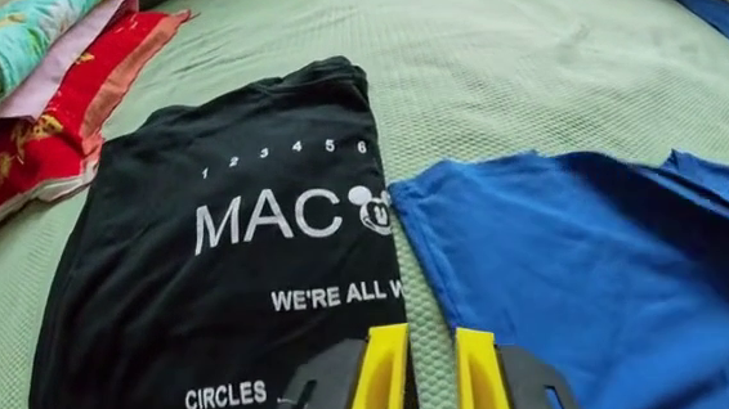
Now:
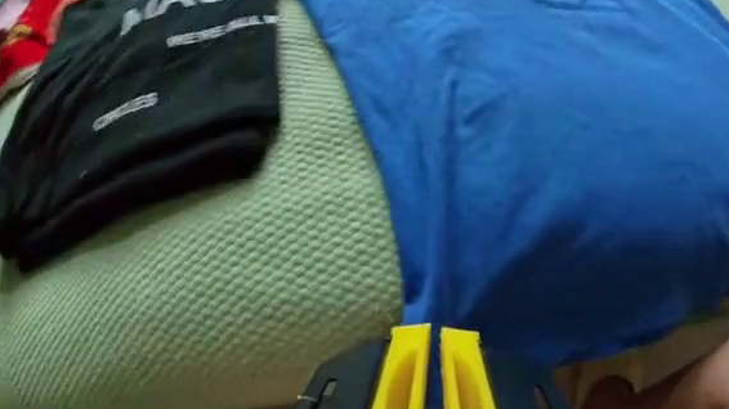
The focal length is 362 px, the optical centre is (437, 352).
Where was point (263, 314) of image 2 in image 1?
out of view
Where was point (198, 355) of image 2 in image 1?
out of view
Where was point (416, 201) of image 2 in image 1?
out of view
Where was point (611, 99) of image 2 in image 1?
out of view
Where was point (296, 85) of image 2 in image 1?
[430, 392]
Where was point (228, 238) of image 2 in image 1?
out of view
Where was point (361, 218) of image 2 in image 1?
out of view
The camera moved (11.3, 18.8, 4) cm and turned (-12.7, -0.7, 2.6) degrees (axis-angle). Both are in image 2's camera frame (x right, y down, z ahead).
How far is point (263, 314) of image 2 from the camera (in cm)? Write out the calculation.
Same point in image 1: out of view, so can't triangulate
Depth: about 23.2 cm
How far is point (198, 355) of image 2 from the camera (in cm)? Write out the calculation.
Same point in image 1: out of view, so can't triangulate
Depth: about 23.3 cm
